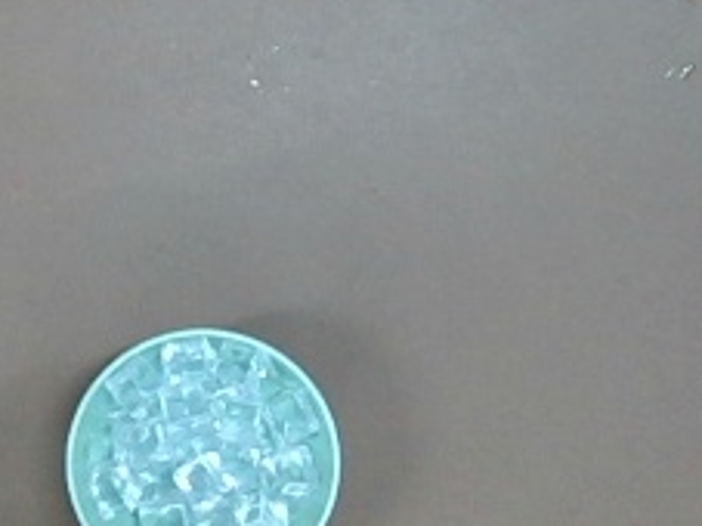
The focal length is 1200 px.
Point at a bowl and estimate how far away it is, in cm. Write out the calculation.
Location: (94, 487)
Edge pixels: (66, 462), (341, 462)
Size in the image = 341 - 66 = 275 px
Physical size: about 13.6 cm
Distance = focal length * physical size / size in the image = 1200 * 13.6 / 275 = 59.3 cm
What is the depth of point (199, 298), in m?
0.63
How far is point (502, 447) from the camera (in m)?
0.63
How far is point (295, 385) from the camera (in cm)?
58.9
